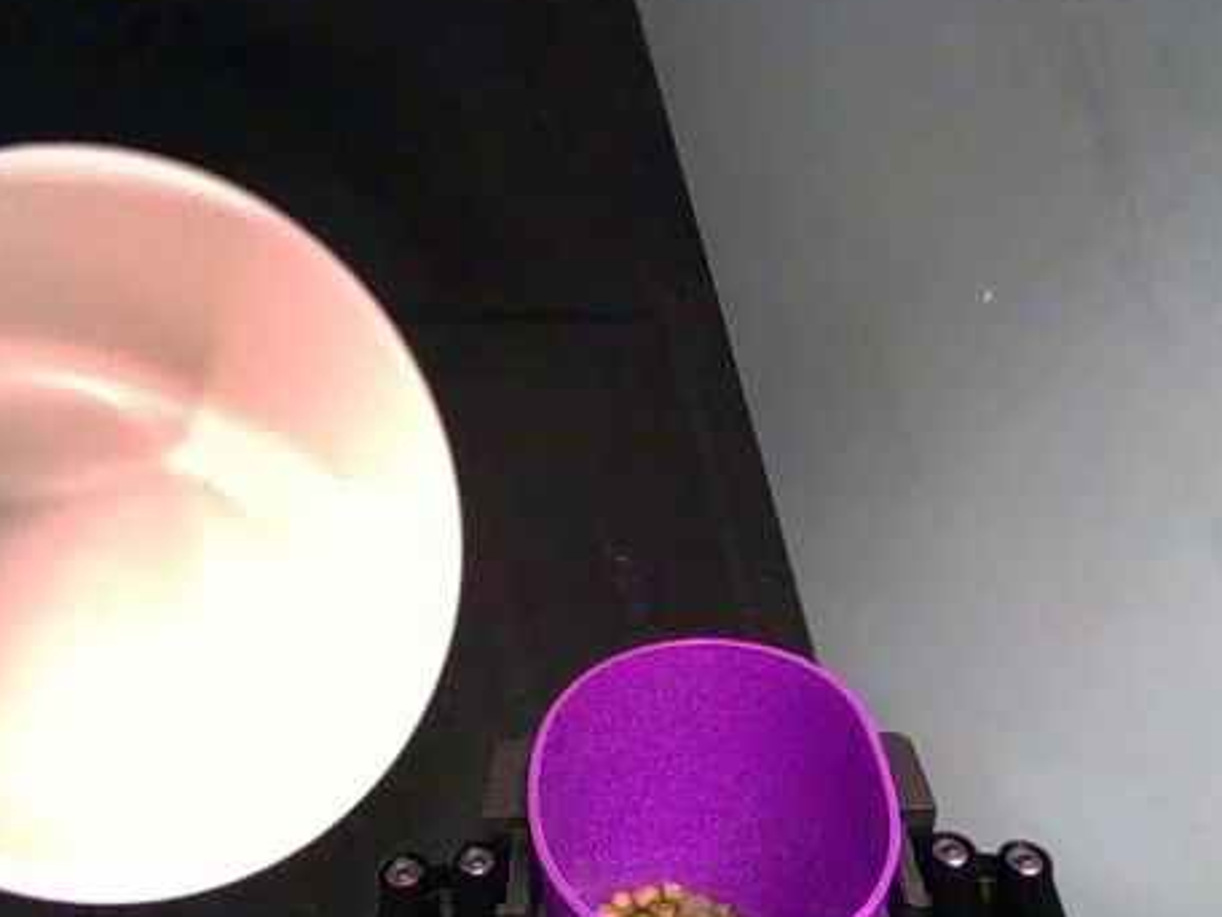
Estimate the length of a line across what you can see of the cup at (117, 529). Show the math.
True span ≈ 13.1 cm
Opposite edges: (117, 151), (117, 902)
Apparent span = 902 - 151 = 751 px
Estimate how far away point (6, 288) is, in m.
0.21
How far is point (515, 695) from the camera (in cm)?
35.0
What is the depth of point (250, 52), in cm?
33.7
